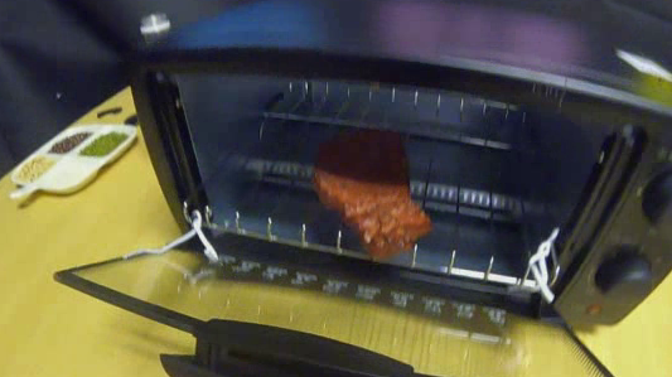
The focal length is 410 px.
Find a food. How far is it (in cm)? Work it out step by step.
Location: (361, 167)
Endpoints: (329, 208), (407, 181)
Size in pixels = √((407 - 329)² + (208 - 181)²) = 83 px
True size ≈ 5.1 cm
Depth = focal length · true size / size in pixels = 410 · 5.1 / 83 = 25.2 cm
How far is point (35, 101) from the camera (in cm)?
65.3
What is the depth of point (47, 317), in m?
0.264
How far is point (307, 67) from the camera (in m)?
0.161
